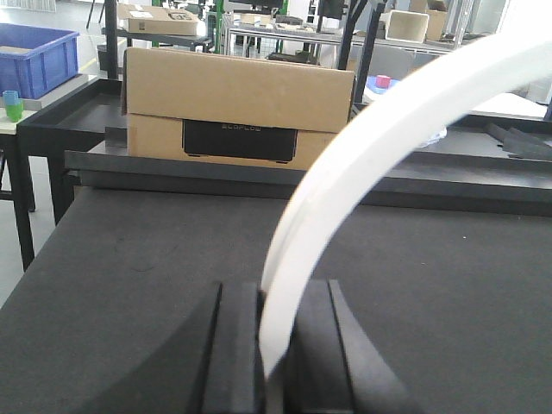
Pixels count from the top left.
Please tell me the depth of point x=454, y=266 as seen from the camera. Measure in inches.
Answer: Roughly 32 in.
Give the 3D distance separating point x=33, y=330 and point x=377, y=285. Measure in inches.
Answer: Roughly 20 in.
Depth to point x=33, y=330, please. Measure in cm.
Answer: Roughly 56 cm.
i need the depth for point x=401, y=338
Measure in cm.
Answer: Roughly 62 cm.
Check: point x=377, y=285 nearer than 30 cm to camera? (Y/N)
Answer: N.
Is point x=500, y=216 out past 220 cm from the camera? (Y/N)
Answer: N.
